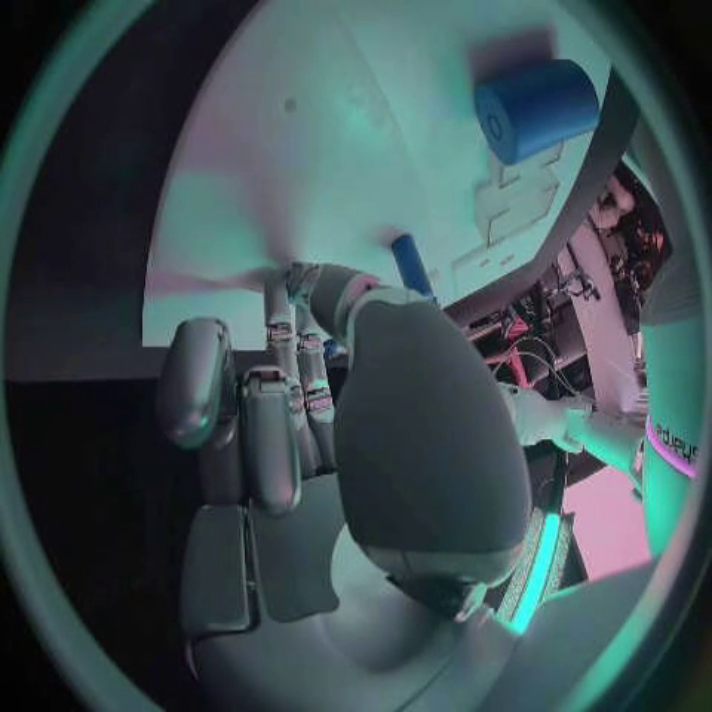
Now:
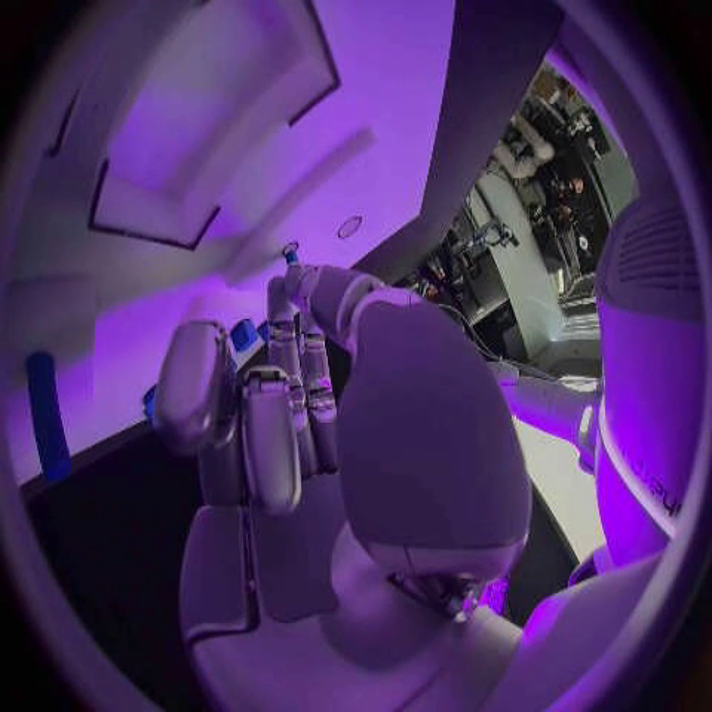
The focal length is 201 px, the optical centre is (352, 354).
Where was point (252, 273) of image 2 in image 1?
[463, 269]
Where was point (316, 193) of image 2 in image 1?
[508, 240]
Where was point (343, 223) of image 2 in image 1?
[505, 257]
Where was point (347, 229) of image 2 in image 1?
[504, 260]
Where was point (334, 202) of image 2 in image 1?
[509, 245]
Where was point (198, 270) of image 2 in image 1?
[456, 255]
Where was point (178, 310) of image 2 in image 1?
[428, 272]
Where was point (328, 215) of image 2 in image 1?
[504, 251]
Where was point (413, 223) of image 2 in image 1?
[527, 264]
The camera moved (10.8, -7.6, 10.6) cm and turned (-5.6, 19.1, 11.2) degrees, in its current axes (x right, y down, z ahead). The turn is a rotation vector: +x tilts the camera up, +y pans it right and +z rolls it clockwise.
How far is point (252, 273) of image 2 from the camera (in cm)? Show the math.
In image 1: (463, 269)
Lens distortion: too large to triangulate
Depth ≈ 12.4 cm
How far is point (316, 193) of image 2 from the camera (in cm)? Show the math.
In image 1: (508, 240)
Lens distortion: too large to triangulate
Depth ≈ 9.7 cm
